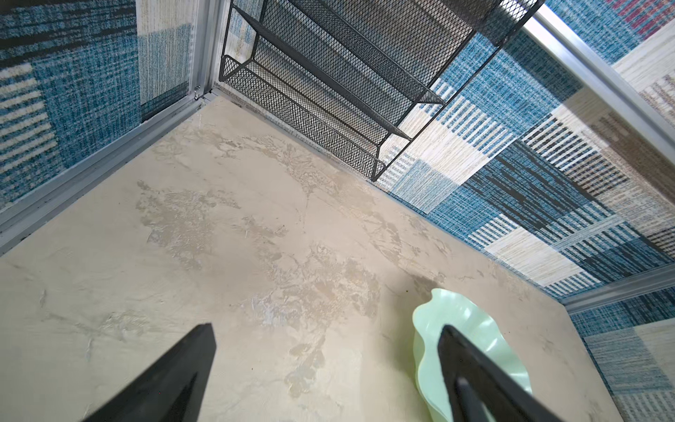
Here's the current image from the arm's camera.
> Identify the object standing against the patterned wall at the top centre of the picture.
It is a black metal mesh rack with shelves.
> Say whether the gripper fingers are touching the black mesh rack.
No, the gripper fingers are not touching the rack.
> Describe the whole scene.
A beige, marble-look surface is enclosed by panels with a blue, white and brown patchwork pattern and metal framing. A black mesh rack and a wavy-edged container stand on the surface. Two dark gripper fingers reach in from the bottom edge.
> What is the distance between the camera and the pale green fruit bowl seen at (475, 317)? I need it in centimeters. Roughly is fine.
41 cm
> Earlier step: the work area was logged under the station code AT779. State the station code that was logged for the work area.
The station code logged for the work area was AT779.
